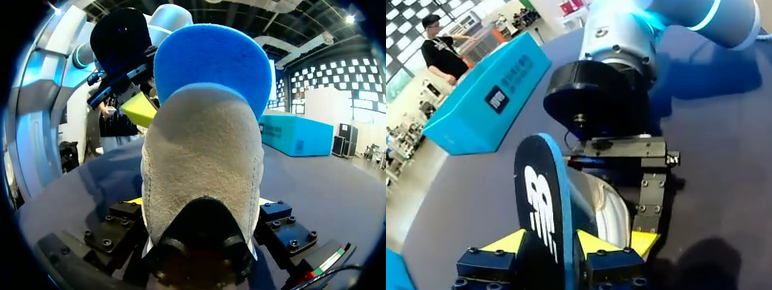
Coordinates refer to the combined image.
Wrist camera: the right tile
**Question:** How much distance separates the camera from the insole at <543, 207>, in cm?
**Answer:** 10.9 cm.

**Question:** What's the spatial distance between the spot at <566, 261> and the insole at <543, 207>, in cm?
**Answer:** 3.4 cm.

**Question:** Tell me how far into the scene the spot at <587, 228> sits, measured from the camera. Give it in cm.
**Answer:** 11.2 cm.

**Question:** Which is the closer of the two, the spot at <433, 266> or the spot at <566, 261>?
**Answer:** The spot at <566, 261>.

**Question:** Which of the spot at <568, 99> and the spot at <476, 25> is at the greater distance from the camera?
**Answer:** The spot at <476, 25>.

**Question:** Need depth of the spot at <435, 87> from the camera. Give it in cm.
**Answer:** 617.7 cm.

